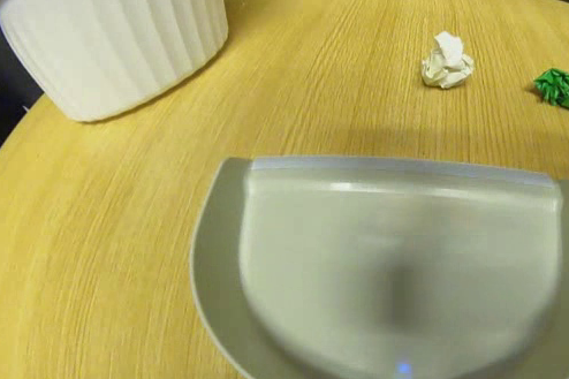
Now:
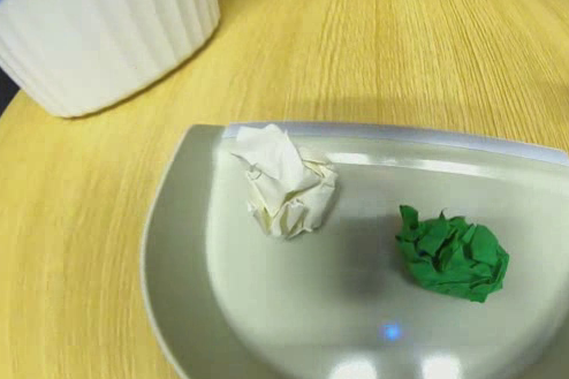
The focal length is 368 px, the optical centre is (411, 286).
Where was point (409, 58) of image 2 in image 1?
[397, 85]
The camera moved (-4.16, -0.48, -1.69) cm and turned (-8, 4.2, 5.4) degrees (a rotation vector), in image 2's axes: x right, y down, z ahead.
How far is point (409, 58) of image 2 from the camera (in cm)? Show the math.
Match in image 1: (397, 85)
Lens distortion: too large to triangulate
Estimated depth ≈ 22.0 cm
